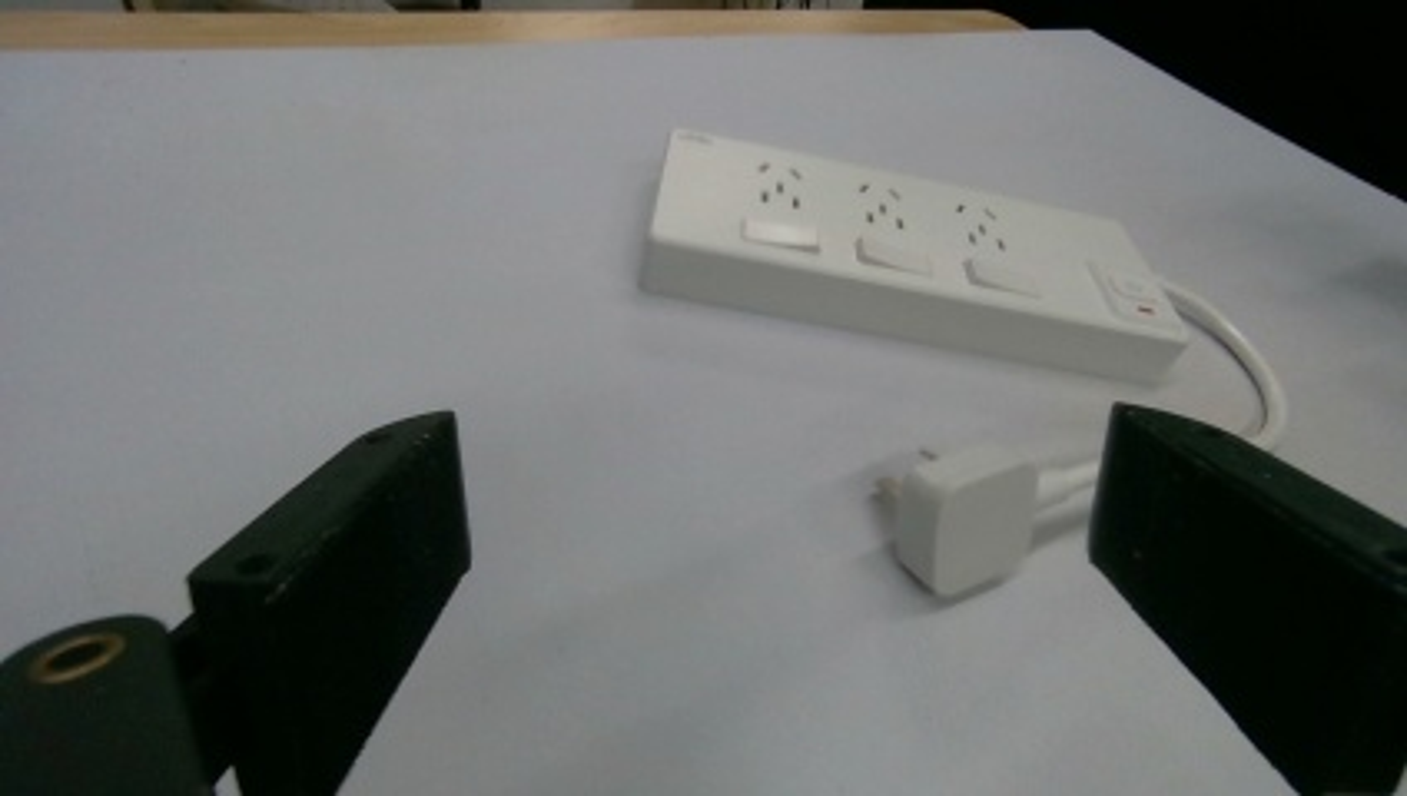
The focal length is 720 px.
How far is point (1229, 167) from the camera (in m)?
0.47
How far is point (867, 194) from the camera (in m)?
0.30
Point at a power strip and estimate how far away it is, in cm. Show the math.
Location: (794, 237)
Edge pixels: (658, 209), (1173, 305)
Size in the image = √((1173 - 658)² + (305 - 209)²) = 524 px
True size ≈ 20.9 cm
Distance from the camera = focal length × true size / size in the image = 720 × 20.9 / 524 = 28.7 cm
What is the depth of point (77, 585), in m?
0.16
